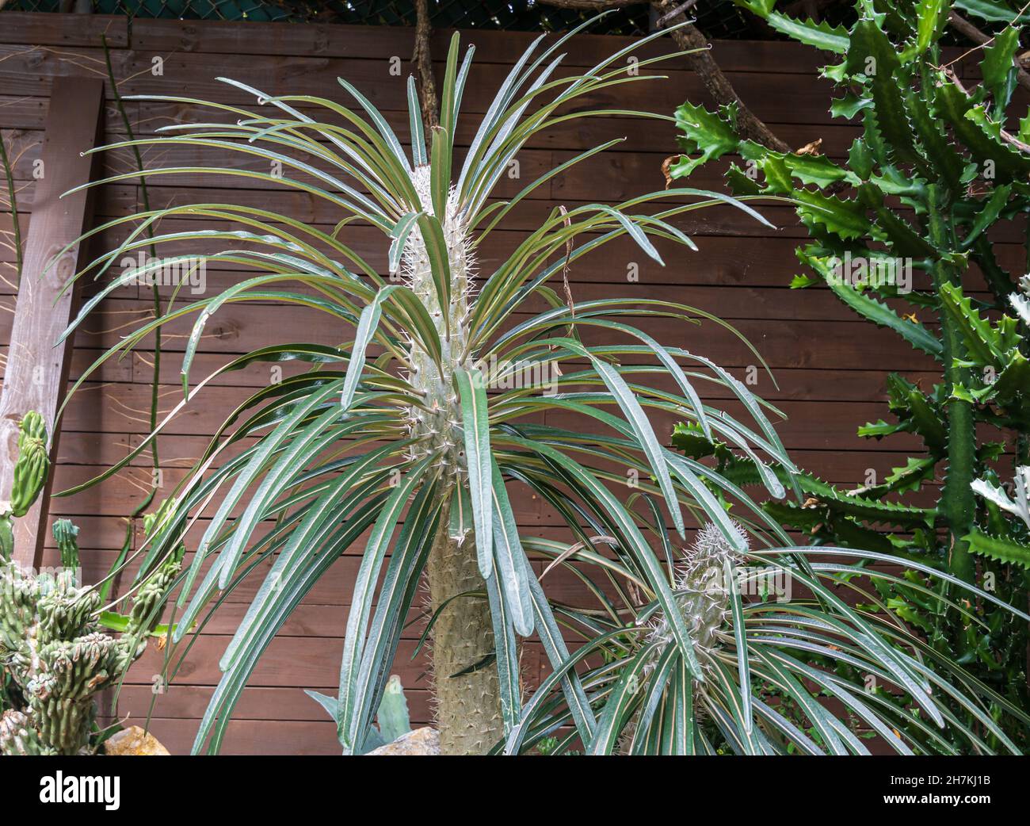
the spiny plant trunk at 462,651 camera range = 1.15 metres
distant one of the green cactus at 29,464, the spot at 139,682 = The spot at 139,682
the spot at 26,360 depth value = 2.04 metres
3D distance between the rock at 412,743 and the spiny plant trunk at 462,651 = 0.41 metres
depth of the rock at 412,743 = 1.50 metres
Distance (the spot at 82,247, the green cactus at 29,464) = 0.71 metres
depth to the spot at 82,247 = 2.13 metres
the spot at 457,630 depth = 1.16 metres
